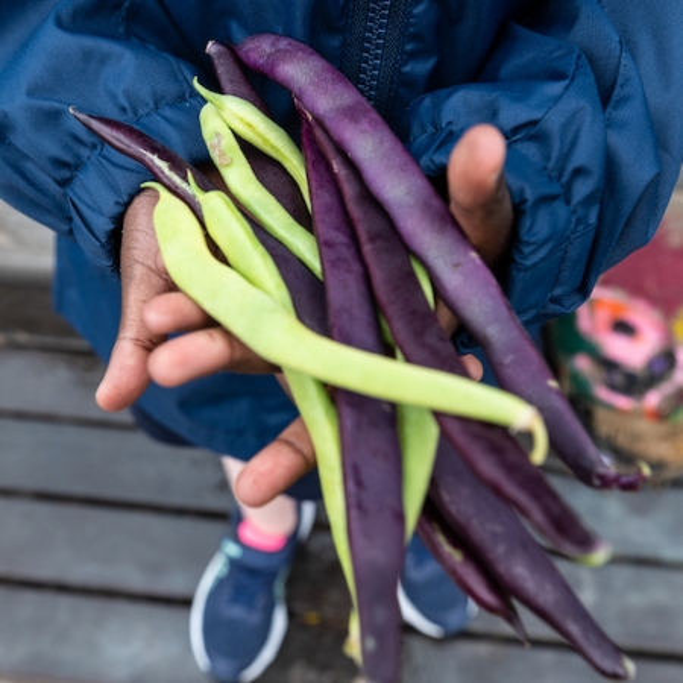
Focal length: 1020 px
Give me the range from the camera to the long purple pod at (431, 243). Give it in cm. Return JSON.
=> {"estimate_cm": 32.7}
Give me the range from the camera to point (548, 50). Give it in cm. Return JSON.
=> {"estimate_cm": 37.0}
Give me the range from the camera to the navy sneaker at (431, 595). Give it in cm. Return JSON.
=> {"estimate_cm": 56.4}
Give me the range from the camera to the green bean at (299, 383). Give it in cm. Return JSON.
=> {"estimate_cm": 31.8}
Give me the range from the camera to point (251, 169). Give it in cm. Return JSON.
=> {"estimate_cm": 36.0}
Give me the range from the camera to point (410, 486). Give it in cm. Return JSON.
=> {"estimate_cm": 30.2}
